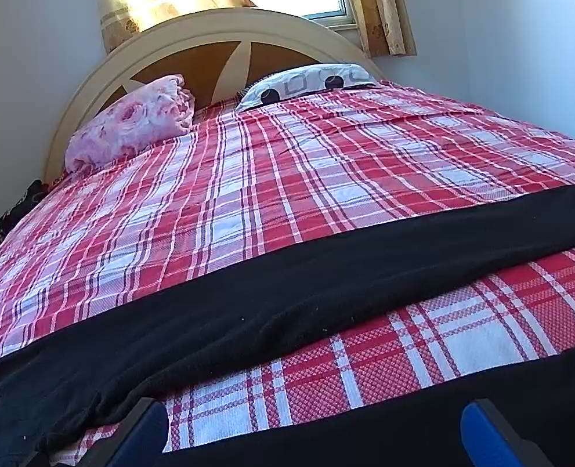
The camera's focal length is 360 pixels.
depth of pixel [345, 411]
Answer in a sentence. Answer: It's 18.0 centimetres away.
Verify: pixel [117, 18] has smaller depth from the camera than pixel [42, 203]. Answer: No.
distance from camera to pixel [268, 96]? Tell me briefly. Answer: Depth: 142.4 centimetres.
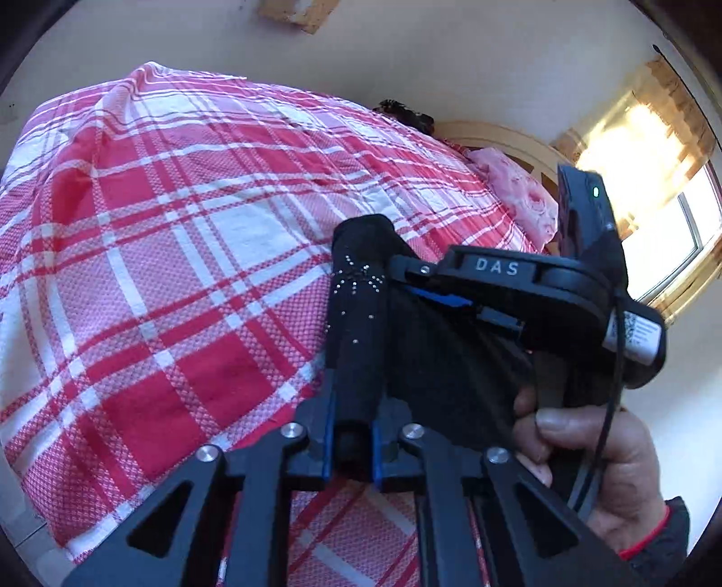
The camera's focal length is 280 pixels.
depth of pixel [424, 132]
Answer in a sentence. Answer: It's 138.3 centimetres away.
Verify: pixel [504, 220] has smaller depth from the camera than pixel [230, 308]. Answer: No.
distance from camera to pixel [158, 150]? Tell me briefly. Answer: Depth: 13.2 centimetres.
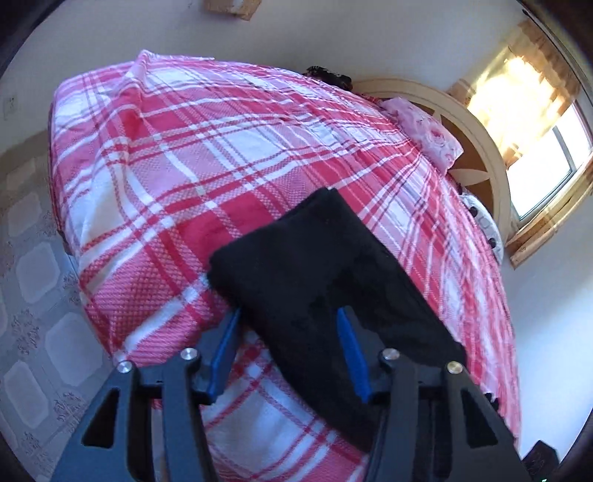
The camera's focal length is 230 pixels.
depth of pixel [312, 393]
Answer in a sentence. Answer: It's 10.4 centimetres away.
Verify: pixel [448, 278] has smaller depth from the camera than pixel [461, 263]. Answer: Yes.
distance from camera to pixel [460, 329]? Tell me briefly. Answer: Depth: 26.6 centimetres.
